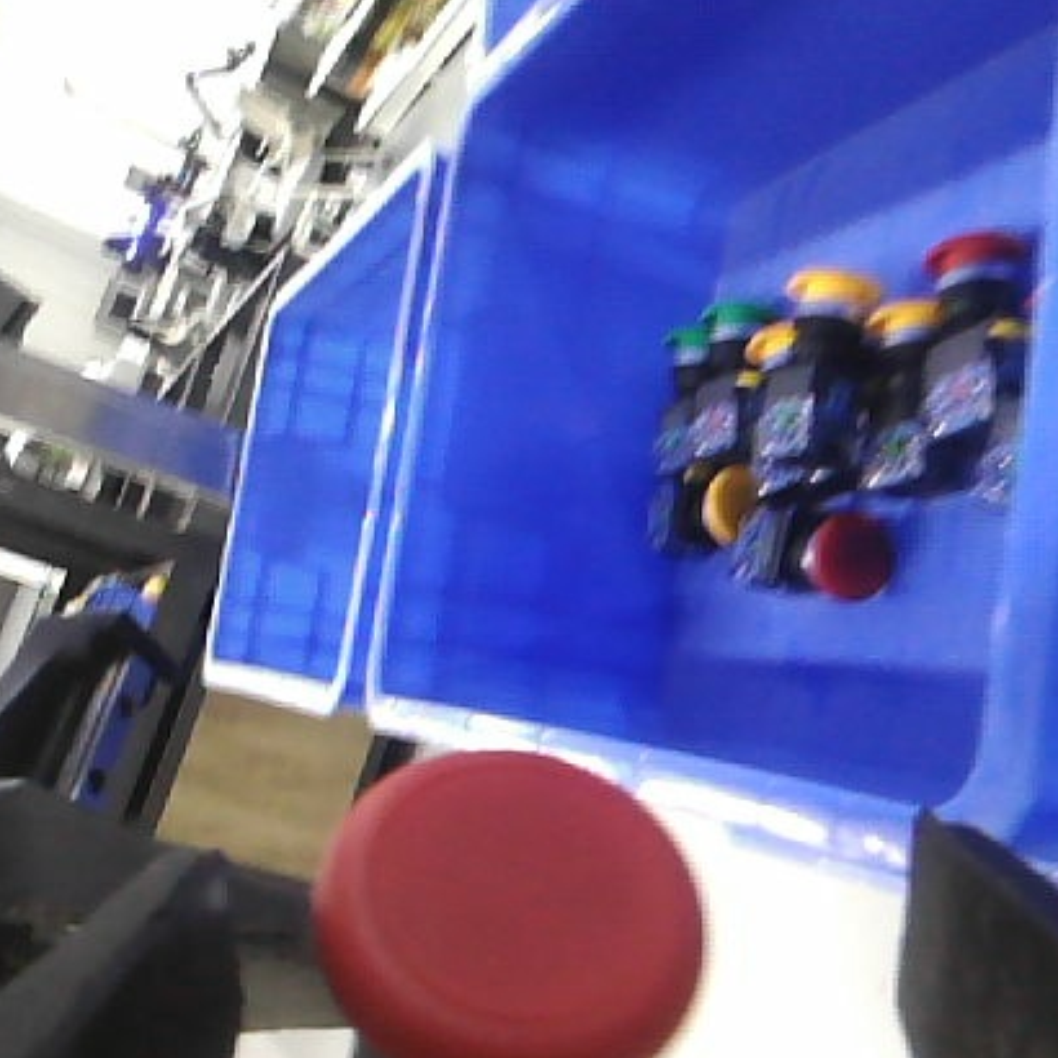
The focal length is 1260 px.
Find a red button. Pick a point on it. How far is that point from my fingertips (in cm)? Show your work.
Where the fingertips would meet: pixel (566, 930), depth ≈ 11.7 cm
Red button: pixel (507, 909), depth ≈ 12.1 cm
Forward = object depth − fingertip depth = 12.1 − 11.7 = 0.4 cm
Right of the fingertips ≈ -0.6 cm
Down from the fingertips ≈ -0.1 cm
Straight-line distance = √(forward² + right² + down²) = √(0.4² + (-0.6)² + (-0.1)²) = 0.7 cm
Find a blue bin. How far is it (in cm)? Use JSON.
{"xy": [323, 434], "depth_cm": 102.6}
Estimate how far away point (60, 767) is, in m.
0.207
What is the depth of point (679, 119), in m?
0.621
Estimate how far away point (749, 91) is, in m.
0.589
